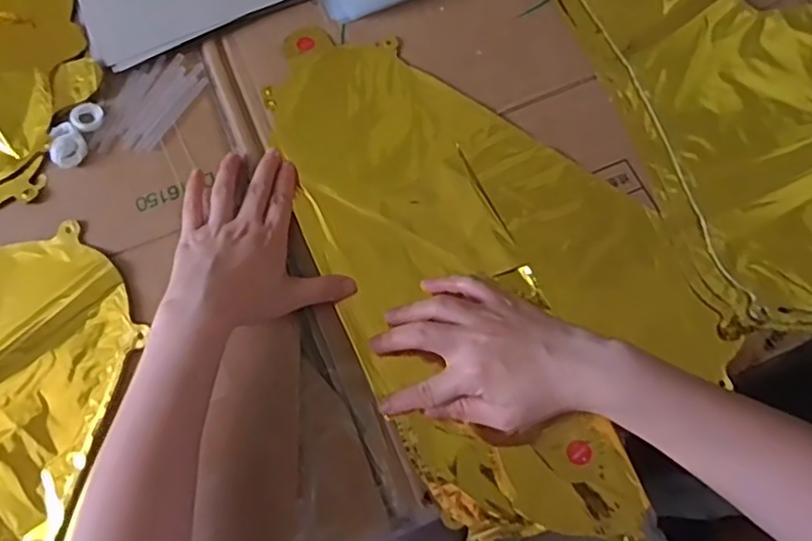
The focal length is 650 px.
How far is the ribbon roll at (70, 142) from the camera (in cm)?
52.5
